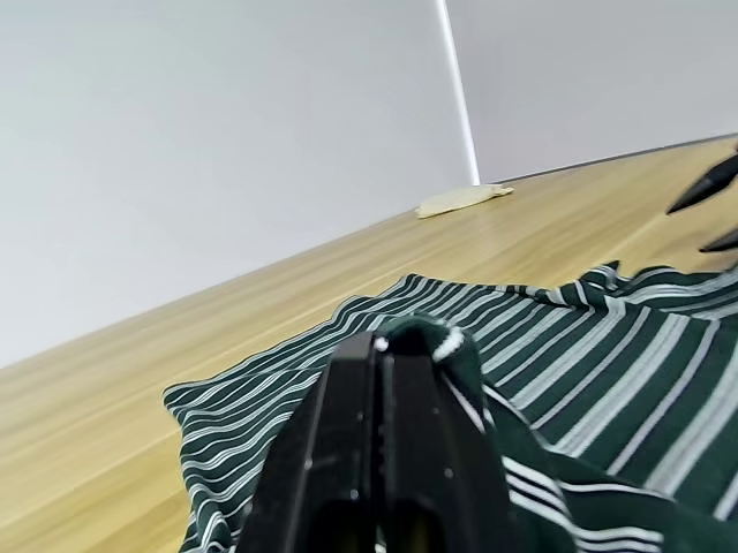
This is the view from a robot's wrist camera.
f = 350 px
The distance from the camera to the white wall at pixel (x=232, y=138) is sixty-six centimetres.
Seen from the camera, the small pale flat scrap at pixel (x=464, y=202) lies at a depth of seventy-eight centimetres.
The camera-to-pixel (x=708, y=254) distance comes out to twenty-eight centimetres.
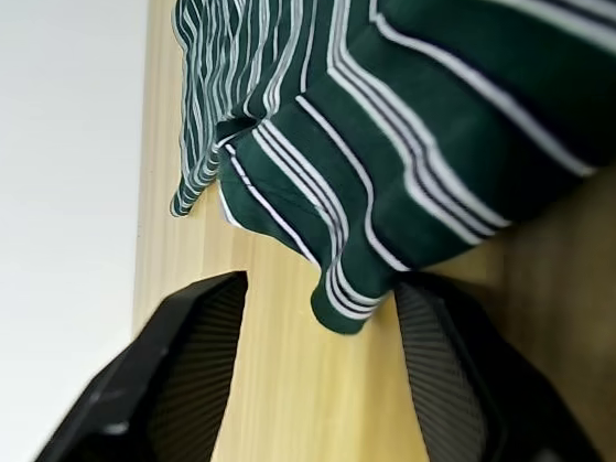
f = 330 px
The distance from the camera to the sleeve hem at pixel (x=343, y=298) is ten centimetres.
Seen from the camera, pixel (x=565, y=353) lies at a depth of seven centimetres.
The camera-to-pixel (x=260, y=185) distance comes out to thirteen centimetres.
